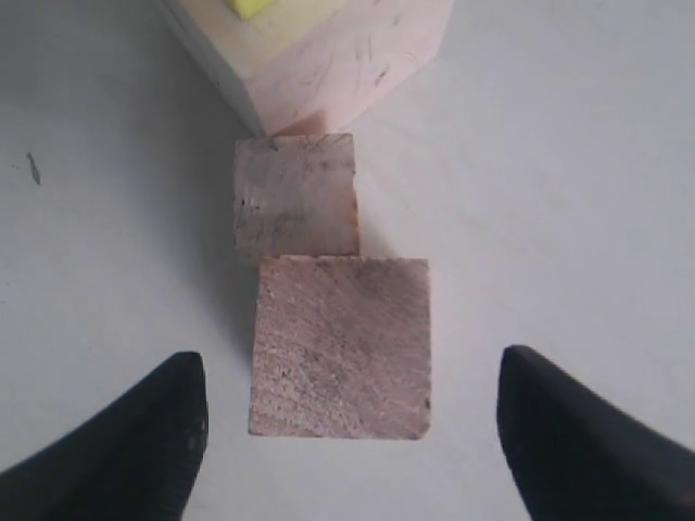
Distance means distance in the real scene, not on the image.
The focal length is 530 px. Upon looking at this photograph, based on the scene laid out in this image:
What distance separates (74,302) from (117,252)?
0.078ft

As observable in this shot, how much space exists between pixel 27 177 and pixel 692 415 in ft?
0.854

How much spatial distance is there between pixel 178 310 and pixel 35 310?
0.054 m

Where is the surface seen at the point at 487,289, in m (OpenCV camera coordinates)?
(0.052, 0.018, 0.198)

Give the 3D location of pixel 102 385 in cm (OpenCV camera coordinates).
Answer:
(-8.8, 5.3, 19.6)

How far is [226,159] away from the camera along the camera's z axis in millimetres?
210

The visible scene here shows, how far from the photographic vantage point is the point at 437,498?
185mm

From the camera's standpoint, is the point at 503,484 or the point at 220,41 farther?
the point at 503,484

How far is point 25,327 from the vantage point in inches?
7.89

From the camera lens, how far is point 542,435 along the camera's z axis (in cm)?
9.7

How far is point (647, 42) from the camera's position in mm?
215

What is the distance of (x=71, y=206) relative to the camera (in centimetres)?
20.8

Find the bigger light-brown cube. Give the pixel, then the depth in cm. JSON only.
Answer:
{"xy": [342, 347], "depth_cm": 14.5}

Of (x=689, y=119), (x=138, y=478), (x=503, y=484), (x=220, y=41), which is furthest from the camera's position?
(x=689, y=119)

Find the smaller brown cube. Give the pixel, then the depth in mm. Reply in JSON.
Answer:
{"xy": [295, 195], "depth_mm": 164}

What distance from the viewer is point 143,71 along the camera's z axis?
0.715 ft

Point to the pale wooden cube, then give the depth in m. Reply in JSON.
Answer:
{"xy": [338, 55], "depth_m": 0.155}

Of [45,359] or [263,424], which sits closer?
[263,424]

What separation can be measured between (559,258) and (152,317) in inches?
6.01

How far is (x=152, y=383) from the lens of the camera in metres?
0.099
